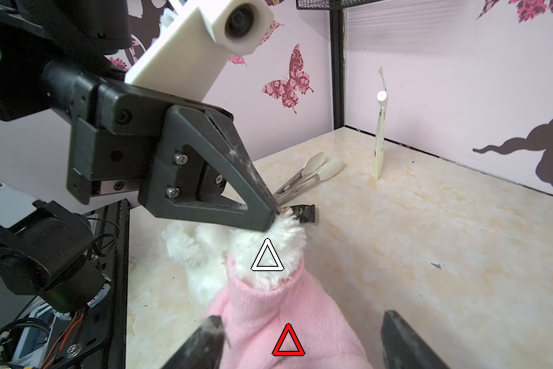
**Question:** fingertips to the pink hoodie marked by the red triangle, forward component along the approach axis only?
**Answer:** 2.0 cm

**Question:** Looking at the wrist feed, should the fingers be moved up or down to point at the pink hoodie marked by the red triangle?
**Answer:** down

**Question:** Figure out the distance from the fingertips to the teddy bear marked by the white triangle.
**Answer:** 4.5 cm

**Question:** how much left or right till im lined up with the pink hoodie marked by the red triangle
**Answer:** left 0.6 cm

